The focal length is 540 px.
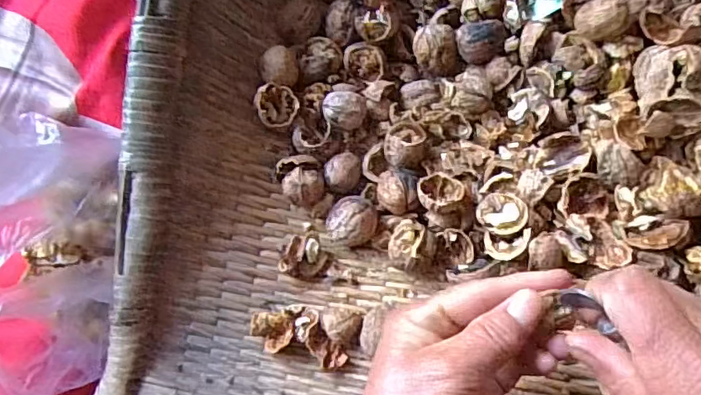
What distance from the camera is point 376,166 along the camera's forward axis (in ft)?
1.28

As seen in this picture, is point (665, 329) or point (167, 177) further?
point (167, 177)

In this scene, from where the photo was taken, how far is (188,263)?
1.218ft

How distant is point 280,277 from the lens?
1.242ft

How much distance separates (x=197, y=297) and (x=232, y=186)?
83mm

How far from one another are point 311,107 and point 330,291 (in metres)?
0.14

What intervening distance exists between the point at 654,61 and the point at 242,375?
0.33m

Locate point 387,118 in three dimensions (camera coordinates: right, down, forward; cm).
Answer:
(2.8, -5.9, 40.7)

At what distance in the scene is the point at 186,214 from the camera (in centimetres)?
37.4

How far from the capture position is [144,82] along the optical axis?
0.36 metres

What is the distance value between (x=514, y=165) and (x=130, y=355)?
0.919ft

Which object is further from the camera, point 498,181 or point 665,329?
point 498,181

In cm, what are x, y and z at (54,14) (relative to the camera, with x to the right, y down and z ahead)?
(-25.0, -15.5, 45.5)

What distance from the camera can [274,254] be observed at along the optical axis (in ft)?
1.27

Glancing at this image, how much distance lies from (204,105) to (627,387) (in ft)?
1.02

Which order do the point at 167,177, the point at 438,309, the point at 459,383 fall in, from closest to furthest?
the point at 459,383 < the point at 438,309 < the point at 167,177

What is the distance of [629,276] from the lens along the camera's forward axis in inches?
7.94

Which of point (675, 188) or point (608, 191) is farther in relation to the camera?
point (608, 191)

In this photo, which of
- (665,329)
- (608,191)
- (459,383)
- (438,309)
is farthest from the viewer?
(608,191)

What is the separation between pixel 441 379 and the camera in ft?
0.73

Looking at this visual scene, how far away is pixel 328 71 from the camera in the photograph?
0.42 meters

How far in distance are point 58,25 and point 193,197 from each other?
211 millimetres

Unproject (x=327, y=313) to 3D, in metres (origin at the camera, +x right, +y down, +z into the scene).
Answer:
(-0.015, 0.075, 0.348)
